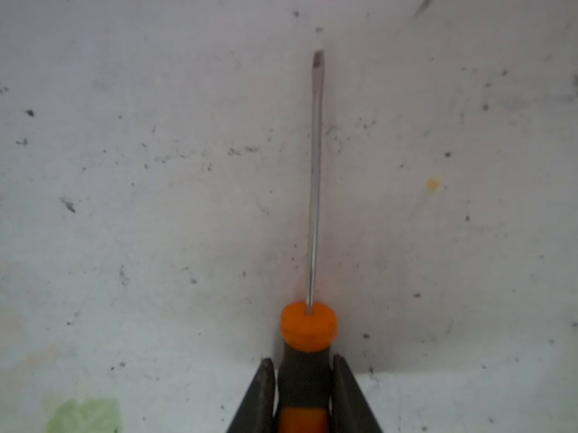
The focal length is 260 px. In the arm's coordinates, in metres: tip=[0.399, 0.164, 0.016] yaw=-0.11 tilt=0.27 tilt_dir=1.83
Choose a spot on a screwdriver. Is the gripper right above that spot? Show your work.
Screwdriver: pixel (308, 327)
Going straight down, the gripper lands at: (299, 370)
Error right in the image ≈ 0.003 m
Error up in the image ≈ 0.018 m
Image right, in the arm's axes = (cos(yaw), sin(yaw)) = (cos(-0.11), sin(-0.11)) = (0.994, -0.110)
Image up, in the arm's axes = (-sin(yaw), cos(yaw)) = (0.110, 0.994)
Move = error right × image right + error up × image up = 0.003 × (0.994, -0.110) + 0.018 × (0.110, 0.994) = (0.005, 0.018) m
Target = tip + move = (0.399, 0.164) + (0.005, 0.018) = (0.404, 0.182) m
Length of the move = √(0.005² + 0.018²) = 0.019 m
Lined up (within 0.02 m)? 0.019 < 0.02, so yes
